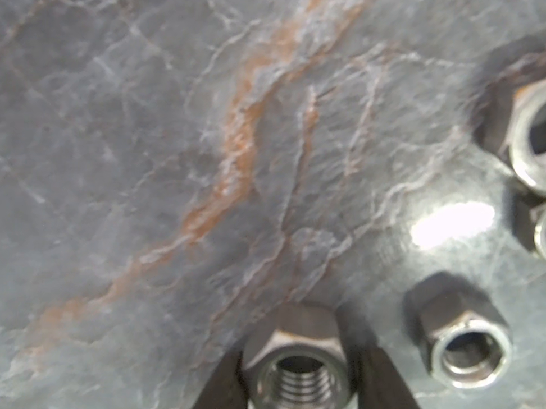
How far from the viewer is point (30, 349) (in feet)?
0.348

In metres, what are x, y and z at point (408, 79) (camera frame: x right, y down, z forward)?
(0.028, -0.024, 0.074)

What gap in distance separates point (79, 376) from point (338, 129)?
0.296 ft

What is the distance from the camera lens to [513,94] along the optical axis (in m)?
0.068

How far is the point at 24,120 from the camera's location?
8.3 cm

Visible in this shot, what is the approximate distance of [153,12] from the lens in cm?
7.3

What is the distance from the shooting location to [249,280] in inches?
3.71

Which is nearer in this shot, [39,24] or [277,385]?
[39,24]

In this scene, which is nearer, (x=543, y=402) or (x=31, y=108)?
(x=31, y=108)

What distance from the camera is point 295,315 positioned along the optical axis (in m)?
0.093

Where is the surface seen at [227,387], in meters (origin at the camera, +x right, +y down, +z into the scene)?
(-0.009, 0.036, 0.087)

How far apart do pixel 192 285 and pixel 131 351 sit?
0.025m

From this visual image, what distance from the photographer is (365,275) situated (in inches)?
3.61

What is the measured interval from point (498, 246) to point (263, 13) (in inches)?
2.83

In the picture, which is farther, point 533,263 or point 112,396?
point 112,396

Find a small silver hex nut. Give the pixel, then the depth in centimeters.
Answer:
[299, 376], 9.8 centimeters

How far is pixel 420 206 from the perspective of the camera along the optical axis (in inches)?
3.32

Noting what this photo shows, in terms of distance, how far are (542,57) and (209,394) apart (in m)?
0.094
